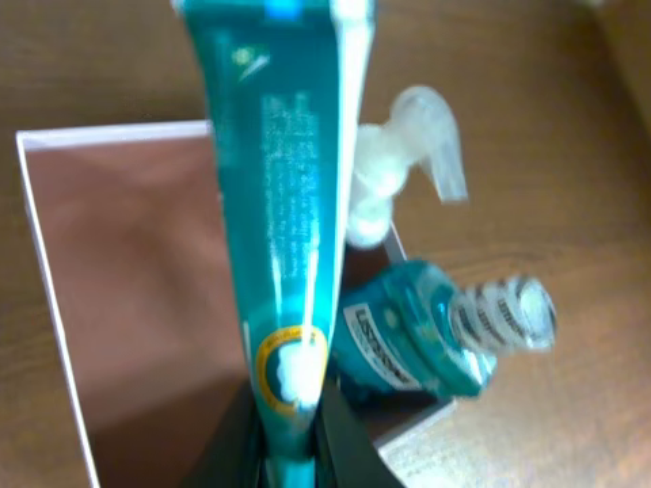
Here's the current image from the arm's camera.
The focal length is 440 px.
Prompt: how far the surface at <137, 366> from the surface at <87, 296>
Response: About 53 millimeters.

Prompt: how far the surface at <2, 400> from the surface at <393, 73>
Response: About 440 millimeters.

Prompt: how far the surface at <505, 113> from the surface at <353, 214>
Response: About 405 millimeters.

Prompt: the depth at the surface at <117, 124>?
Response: About 299 millimeters.

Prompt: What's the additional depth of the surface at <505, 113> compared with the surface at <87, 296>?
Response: About 307 millimeters.

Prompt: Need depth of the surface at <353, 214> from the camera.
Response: About 249 millimeters.

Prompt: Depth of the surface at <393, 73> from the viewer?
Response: About 474 millimeters.

